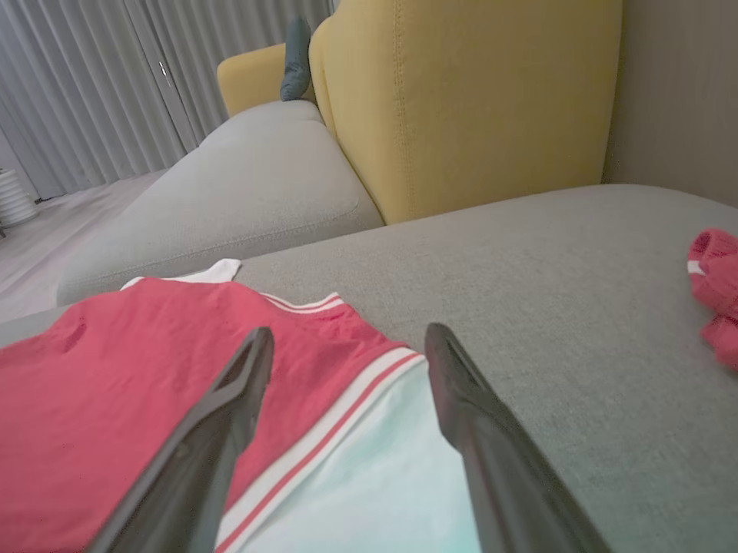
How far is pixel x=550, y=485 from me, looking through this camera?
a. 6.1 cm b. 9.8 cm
a.
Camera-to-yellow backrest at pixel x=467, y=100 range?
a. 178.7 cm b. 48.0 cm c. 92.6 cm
b.
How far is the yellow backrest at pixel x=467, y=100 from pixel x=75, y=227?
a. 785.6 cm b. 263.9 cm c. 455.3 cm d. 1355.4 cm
b.
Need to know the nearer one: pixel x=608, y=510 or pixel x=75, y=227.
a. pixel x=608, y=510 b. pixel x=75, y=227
a.
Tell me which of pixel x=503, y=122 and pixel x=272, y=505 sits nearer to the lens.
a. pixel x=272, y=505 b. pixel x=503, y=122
a.
